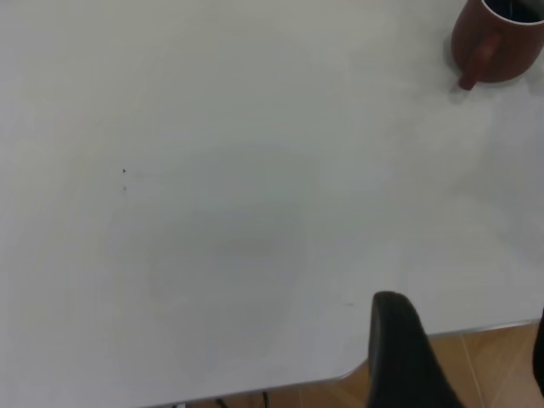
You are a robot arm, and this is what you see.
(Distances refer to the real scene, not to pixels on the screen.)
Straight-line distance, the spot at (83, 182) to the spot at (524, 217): 443 mm.
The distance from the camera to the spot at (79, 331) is 470 mm.
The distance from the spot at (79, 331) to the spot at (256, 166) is 232 mm.
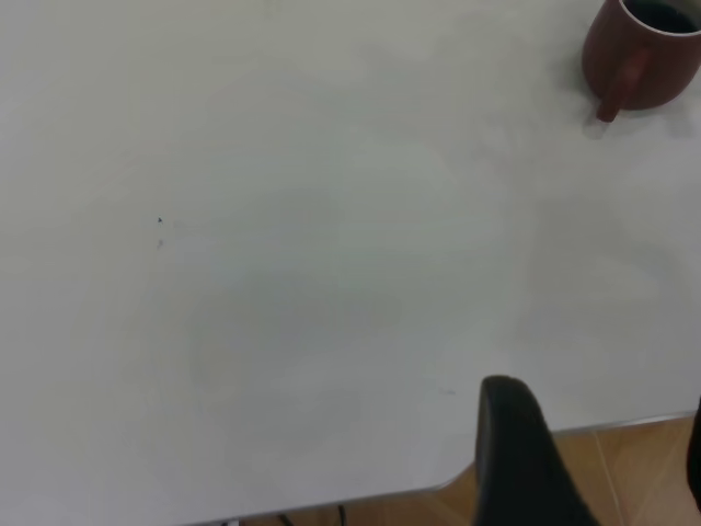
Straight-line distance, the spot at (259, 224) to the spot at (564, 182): 253 mm.
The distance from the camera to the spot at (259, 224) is 541 mm.
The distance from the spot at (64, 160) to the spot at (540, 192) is 398 mm.
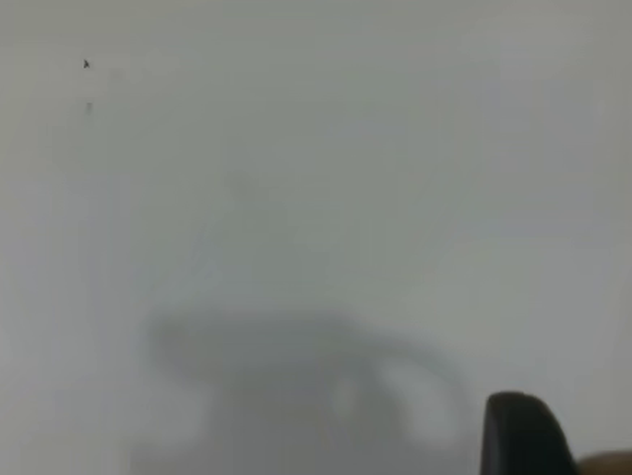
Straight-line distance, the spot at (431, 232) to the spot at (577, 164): 80 mm.
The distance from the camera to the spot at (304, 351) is 433 mm.
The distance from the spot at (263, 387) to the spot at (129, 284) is 84 mm.
